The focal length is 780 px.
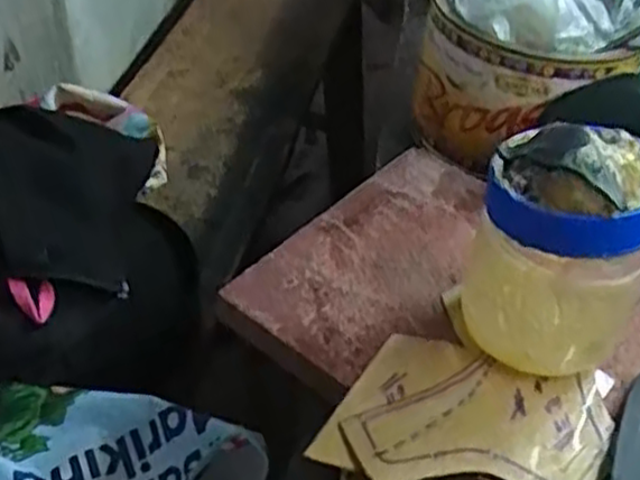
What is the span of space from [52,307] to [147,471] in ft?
0.47

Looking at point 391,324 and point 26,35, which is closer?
point 391,324

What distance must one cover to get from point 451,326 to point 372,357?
0.05 m

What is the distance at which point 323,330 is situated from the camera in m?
0.38

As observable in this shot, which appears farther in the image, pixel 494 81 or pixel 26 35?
pixel 26 35

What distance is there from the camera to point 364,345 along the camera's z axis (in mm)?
378

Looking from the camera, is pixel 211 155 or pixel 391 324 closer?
pixel 391 324

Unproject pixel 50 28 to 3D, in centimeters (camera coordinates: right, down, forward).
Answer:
(-35.5, -27.9, 101.9)

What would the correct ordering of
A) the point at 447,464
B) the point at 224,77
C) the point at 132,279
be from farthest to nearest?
the point at 224,77, the point at 132,279, the point at 447,464

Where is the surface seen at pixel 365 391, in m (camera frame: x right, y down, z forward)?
(0.021, 0.068, 0.350)

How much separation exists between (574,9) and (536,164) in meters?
0.21

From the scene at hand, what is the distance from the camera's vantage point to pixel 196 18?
1.18 m

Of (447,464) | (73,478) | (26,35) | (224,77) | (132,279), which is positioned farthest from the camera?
(224,77)

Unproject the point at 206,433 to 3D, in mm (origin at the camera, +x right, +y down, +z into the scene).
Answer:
(-80, 136, 545)

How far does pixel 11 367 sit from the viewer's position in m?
0.59

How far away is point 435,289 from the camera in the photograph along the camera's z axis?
0.41 meters

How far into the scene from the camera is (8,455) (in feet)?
1.91

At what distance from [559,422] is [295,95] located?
728 mm

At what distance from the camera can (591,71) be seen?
0.48 m

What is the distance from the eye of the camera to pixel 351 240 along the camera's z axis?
1.399 ft

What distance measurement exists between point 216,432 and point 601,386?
10.90 inches

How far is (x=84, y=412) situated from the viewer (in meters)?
0.58

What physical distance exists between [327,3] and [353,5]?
0.148ft
